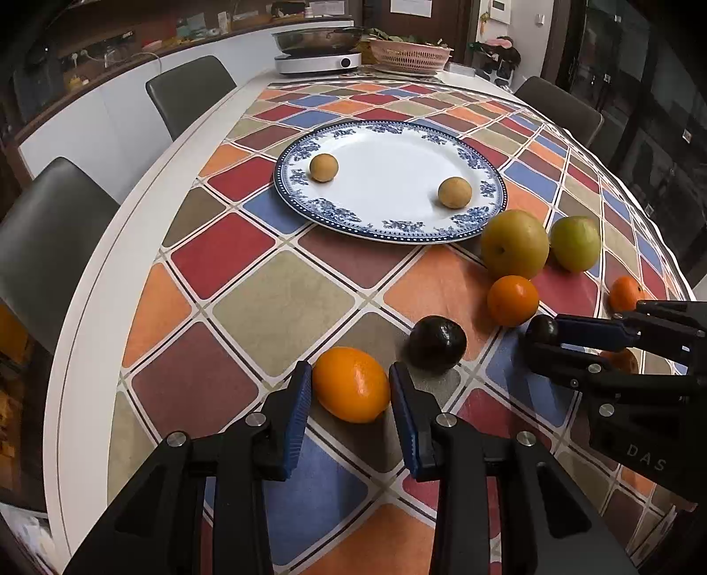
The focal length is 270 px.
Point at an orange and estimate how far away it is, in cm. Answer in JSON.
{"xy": [352, 384], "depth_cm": 10.4}
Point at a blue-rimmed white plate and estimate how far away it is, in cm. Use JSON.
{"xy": [389, 132], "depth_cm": 27.6}
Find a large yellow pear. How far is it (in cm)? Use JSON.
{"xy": [513, 244], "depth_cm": 14.0}
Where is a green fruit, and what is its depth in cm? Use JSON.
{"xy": [575, 243], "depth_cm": 15.0}
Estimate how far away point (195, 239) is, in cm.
19.5
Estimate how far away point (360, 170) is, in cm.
23.5
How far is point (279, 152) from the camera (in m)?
0.267
